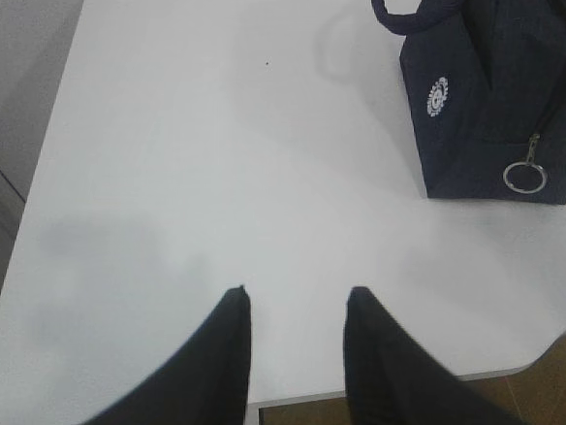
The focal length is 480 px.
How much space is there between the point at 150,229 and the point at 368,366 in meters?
0.384

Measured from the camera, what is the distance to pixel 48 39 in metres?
0.725

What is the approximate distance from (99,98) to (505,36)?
1.424 feet

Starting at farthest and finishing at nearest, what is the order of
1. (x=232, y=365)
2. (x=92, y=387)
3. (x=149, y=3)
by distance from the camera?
(x=149, y=3) → (x=92, y=387) → (x=232, y=365)

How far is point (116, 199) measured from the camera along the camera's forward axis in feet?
1.548

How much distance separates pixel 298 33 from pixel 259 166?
0.221 m

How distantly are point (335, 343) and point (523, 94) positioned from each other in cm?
23.3

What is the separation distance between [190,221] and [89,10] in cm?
40.2

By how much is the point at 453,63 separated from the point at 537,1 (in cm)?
9.0

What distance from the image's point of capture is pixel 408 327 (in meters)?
0.381

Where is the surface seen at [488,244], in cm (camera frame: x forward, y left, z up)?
(41.7, -17.9, -2.7)

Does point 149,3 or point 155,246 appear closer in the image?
point 155,246

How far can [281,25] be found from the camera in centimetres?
61.3

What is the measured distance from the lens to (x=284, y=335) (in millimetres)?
384

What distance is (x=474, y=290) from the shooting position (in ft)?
1.293

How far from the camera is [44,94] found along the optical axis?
79.0 centimetres

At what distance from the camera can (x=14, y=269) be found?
0.435 meters

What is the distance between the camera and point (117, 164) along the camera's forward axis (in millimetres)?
498

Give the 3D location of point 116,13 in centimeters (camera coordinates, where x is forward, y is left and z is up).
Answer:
(65.5, 22.9, 27.4)

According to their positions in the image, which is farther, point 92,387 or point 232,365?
point 92,387

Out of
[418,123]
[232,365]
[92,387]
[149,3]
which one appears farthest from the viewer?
[149,3]

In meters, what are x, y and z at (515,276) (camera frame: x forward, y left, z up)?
(0.399, -0.192, -0.052)

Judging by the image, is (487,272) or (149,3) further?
(149,3)
